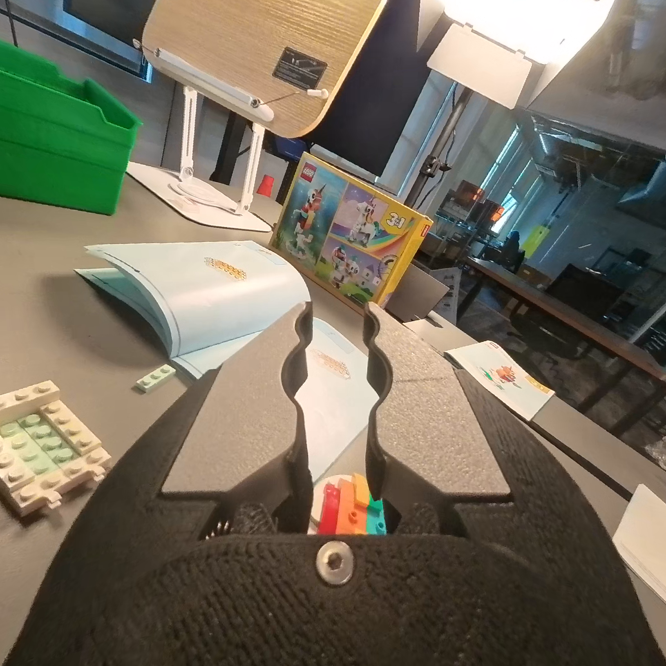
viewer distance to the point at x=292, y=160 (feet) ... 5
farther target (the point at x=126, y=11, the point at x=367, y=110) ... point at x=367, y=110
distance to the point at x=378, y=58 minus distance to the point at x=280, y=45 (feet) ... 4
